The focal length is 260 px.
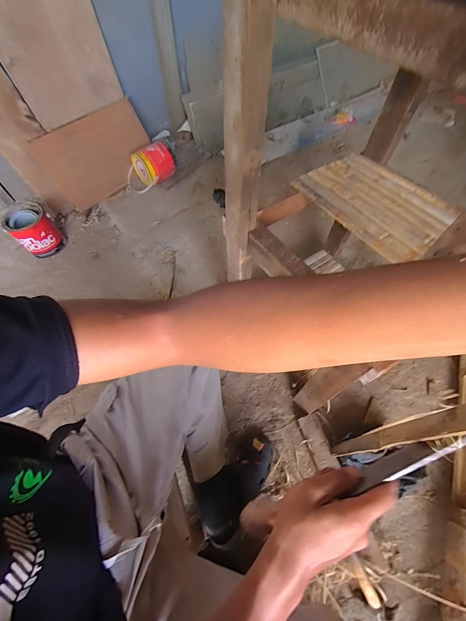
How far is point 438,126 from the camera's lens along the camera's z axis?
1.520 metres

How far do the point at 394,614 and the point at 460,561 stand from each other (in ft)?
0.585

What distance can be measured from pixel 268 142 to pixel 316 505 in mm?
1580

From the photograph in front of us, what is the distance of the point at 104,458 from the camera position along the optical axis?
44.0 centimetres

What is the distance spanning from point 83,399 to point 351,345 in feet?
3.040

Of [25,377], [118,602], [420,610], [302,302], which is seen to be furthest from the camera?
[420,610]

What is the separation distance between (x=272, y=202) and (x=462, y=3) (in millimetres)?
424

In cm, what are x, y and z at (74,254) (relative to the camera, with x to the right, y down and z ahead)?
(-69.6, -24.7, 115.9)

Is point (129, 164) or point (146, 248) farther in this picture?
point (129, 164)

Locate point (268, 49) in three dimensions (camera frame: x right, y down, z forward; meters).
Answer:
(0.041, -0.299, 0.303)

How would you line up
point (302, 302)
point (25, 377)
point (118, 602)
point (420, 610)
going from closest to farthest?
point (302, 302)
point (25, 377)
point (118, 602)
point (420, 610)

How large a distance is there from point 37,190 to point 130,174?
41.9cm

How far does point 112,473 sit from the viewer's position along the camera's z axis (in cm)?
41.8

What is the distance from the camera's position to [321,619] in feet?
1.096

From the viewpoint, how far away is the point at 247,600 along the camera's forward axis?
243mm

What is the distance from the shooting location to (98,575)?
1.005 feet

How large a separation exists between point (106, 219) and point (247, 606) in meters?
1.343

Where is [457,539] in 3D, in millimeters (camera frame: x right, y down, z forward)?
(495, 506, 581)

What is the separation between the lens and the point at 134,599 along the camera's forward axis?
35.1cm

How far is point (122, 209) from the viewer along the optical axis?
123.6 cm

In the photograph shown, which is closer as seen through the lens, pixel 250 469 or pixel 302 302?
pixel 302 302

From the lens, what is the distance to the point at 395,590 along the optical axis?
575 mm

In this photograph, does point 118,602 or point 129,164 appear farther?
point 129,164
